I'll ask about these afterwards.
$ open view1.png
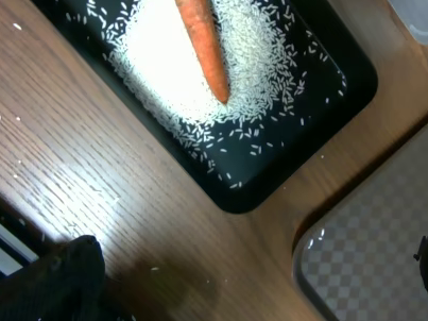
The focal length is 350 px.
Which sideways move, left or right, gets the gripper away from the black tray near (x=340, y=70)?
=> Left.
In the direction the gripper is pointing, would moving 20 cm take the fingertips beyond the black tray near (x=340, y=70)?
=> No.
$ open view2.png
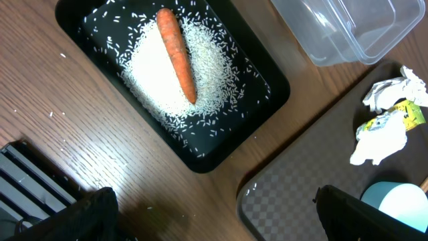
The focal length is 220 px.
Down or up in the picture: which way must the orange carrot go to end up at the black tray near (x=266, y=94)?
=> Down.
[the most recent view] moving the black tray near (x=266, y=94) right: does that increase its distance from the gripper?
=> Yes.
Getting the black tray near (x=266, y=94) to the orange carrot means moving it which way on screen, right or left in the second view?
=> Left.
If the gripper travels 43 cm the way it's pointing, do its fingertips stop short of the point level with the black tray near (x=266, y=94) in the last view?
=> No.
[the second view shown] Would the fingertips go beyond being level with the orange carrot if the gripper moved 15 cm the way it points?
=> No.
